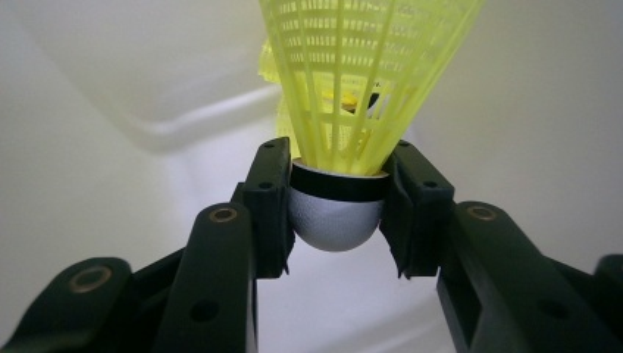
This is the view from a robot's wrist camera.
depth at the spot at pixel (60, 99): 214 mm
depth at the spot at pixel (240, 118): 217 mm
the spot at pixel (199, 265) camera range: 60 mm
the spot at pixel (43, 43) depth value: 216 mm
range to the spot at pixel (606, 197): 231 mm
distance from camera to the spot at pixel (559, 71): 240 mm
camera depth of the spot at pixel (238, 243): 66 mm
